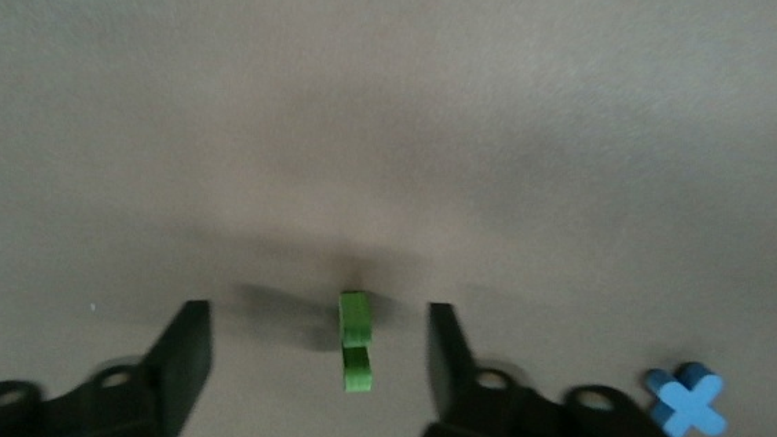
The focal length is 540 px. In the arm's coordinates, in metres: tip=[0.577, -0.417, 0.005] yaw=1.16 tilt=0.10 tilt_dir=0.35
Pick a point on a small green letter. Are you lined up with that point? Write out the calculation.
Small green letter: pixel (354, 339)
Where the gripper would land: (317, 328)
Error right in the picture ≈ 0.011 m
Error up in the picture ≈ 0.005 m (measured in the arm's xy plane; from this camera angle, the point appears below the landing spot)
Picture right, in the arm's axes = (cos(yaw), sin(yaw)) = (cos(1.16), sin(1.16)) = (0.399, 0.917)
Picture up, in the arm's axes = (-sin(yaw), cos(yaw)) = (-0.917, 0.399)
Move = error right × picture right + error up × picture up = 0.011 × (0.399, 0.917) + 0.005 × (-0.917, 0.399) = (0.000, 0.012) m
Goal = tip + move = (0.577, -0.417) + (0.000, 0.012) = (0.577, -0.405) m
Length of the move = √(0.000² + 0.012²) = 0.012 m
Lined up (within 0.02 m)? 0.012 < 0.02, so yes
